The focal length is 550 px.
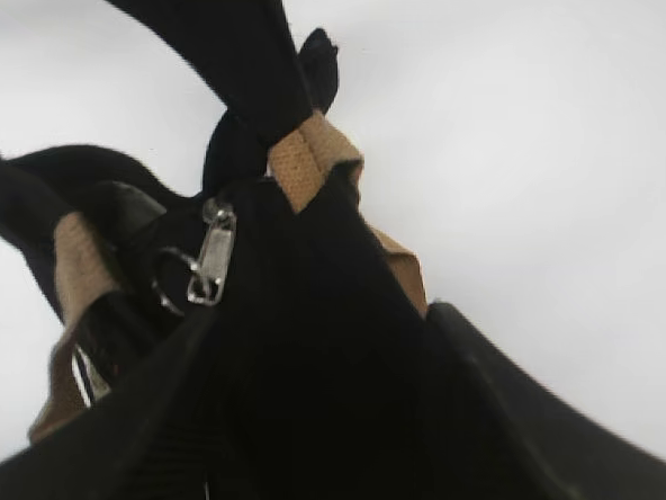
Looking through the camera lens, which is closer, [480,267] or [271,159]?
[271,159]

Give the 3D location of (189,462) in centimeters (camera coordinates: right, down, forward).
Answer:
(-2.4, 3.5, 9.4)

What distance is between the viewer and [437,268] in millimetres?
366

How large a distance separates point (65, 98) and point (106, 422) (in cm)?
34.4

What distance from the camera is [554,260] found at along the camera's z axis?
1.238 feet

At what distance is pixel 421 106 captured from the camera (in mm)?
391

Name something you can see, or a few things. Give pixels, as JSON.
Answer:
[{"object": "bag", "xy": [318, 369]}]

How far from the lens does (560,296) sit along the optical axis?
14.64 inches

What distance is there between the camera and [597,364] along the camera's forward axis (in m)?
0.363

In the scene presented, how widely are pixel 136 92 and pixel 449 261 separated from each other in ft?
0.781

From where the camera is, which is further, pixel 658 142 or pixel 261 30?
pixel 658 142

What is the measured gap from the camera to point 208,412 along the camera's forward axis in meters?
0.105

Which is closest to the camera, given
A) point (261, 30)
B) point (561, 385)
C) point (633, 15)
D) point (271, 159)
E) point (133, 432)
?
point (133, 432)

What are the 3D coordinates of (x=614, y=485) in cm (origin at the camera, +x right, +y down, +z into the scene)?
(3.1, 2.6, 6.2)

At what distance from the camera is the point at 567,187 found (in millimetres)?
390

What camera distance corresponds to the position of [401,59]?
1.297ft

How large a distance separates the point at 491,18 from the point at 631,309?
22.9cm

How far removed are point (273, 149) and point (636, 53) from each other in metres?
0.348
